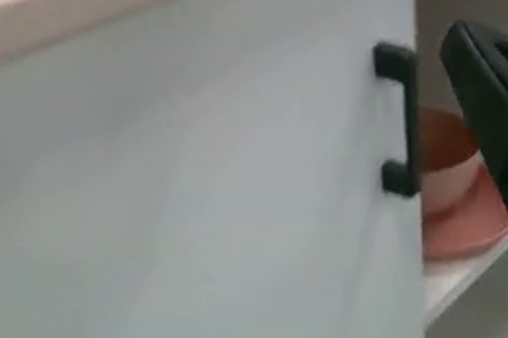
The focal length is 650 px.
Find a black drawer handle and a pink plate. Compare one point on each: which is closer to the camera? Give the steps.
Black drawer handle: at (393, 55), depth ~ 32.8 cm
Pink plate: at (464, 231), depth ~ 60.8 cm
Compare the depths: 32.8 < 60.8
Answer: black drawer handle
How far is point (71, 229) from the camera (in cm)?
22.5
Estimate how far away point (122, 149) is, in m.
0.231
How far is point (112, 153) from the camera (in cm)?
22.8
